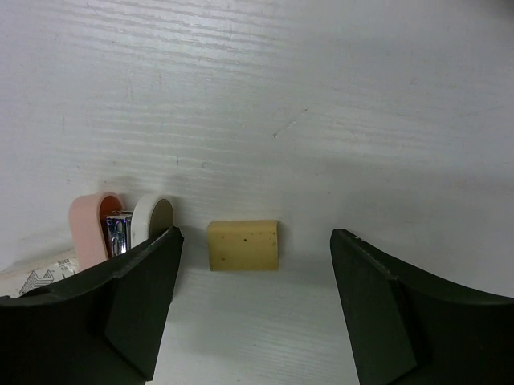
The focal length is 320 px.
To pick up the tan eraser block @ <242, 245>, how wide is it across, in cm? 3.2 centimeters
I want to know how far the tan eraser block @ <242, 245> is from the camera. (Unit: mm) 145 millimeters
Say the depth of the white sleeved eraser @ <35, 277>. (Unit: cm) 15.4 centimeters
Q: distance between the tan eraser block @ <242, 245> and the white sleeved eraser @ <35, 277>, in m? 0.104 meters
